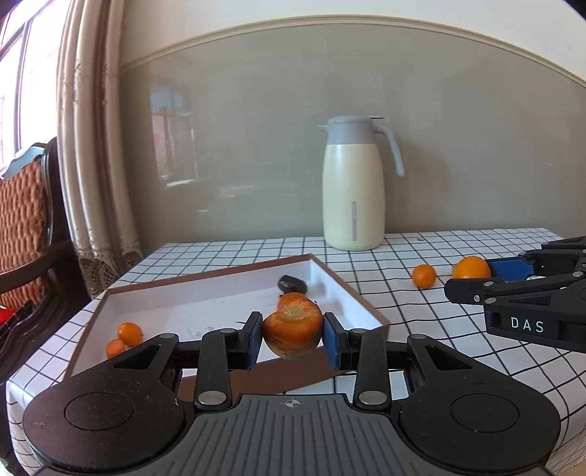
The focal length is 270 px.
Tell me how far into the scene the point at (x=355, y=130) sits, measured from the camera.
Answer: Looks like 19.2 in.
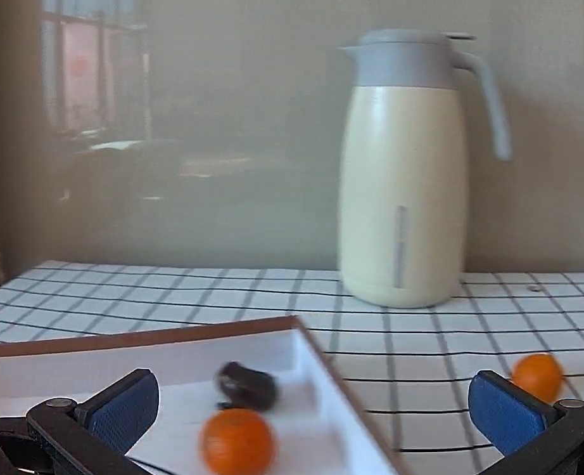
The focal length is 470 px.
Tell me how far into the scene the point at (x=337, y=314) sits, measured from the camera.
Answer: Looks like 18.4 in.
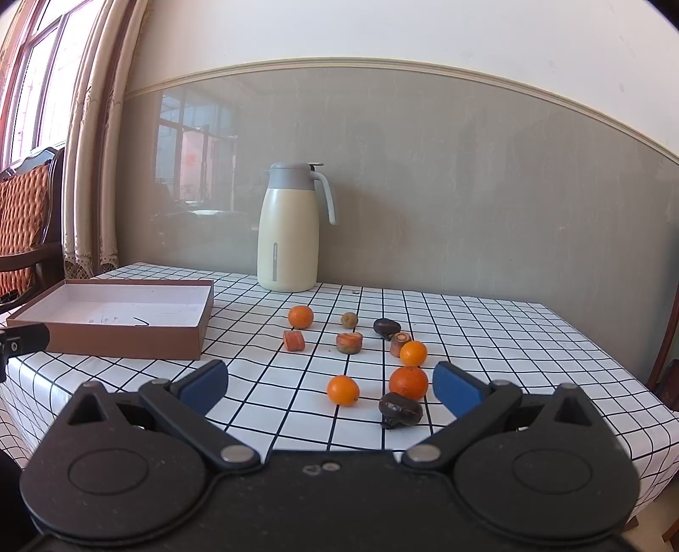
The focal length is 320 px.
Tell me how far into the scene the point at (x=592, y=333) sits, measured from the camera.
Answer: Looks like 28.1 in.
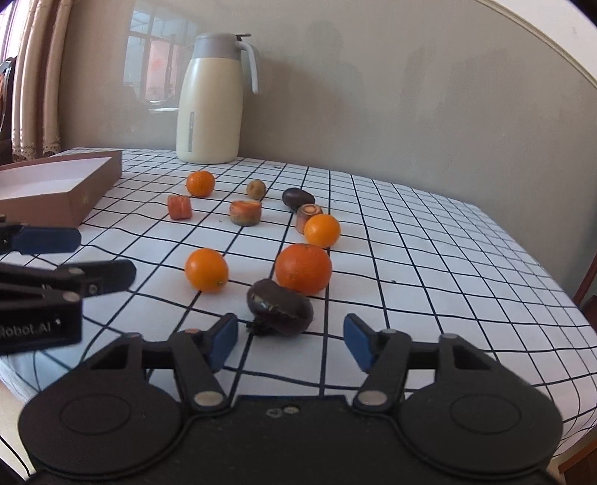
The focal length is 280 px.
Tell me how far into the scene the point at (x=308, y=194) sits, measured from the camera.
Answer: Looks like 13.8 in.
